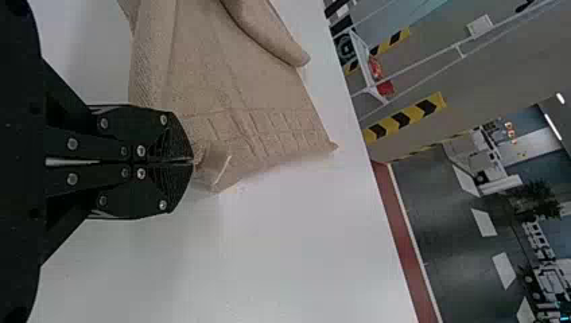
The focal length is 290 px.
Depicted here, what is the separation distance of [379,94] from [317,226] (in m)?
1.849

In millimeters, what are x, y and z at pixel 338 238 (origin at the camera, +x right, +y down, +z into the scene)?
(61, 99, 366)

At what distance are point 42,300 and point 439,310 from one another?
10.387 feet

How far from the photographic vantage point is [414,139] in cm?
243.0

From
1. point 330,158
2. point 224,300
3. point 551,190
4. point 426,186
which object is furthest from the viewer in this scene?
point 551,190

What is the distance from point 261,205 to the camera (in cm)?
29.3

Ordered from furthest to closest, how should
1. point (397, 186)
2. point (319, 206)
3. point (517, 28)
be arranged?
point (397, 186) > point (517, 28) > point (319, 206)

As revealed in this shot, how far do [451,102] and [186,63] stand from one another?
2.089m

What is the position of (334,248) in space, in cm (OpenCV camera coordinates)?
(5.4, 10.7, 35.4)

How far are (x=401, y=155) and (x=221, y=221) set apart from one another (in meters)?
2.750

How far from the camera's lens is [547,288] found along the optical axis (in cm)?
685.5

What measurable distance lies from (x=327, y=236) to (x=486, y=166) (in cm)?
860.5

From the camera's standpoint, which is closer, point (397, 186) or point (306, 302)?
point (306, 302)

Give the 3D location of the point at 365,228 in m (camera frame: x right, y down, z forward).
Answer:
(0.110, 0.098, 0.423)

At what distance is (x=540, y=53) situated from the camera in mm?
1649

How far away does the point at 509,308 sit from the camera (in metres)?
4.708

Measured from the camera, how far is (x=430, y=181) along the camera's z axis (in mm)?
4162

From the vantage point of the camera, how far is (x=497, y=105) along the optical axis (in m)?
2.142

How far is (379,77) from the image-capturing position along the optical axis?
205.7 centimetres

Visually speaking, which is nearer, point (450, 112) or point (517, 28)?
point (517, 28)

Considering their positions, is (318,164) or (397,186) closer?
(318,164)

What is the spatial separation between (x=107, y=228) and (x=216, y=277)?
0.087 meters

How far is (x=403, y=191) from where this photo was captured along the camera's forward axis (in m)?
3.146
